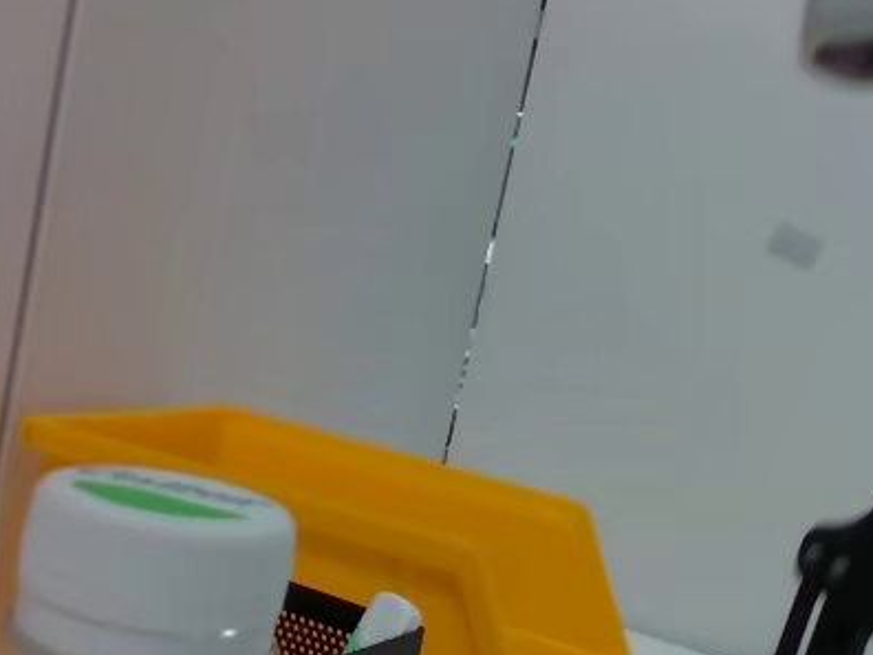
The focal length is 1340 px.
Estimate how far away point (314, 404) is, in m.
0.756
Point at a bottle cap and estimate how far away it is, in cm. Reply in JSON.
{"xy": [153, 572], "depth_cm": 15.3}
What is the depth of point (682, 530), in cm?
86.4
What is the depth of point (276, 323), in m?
0.701
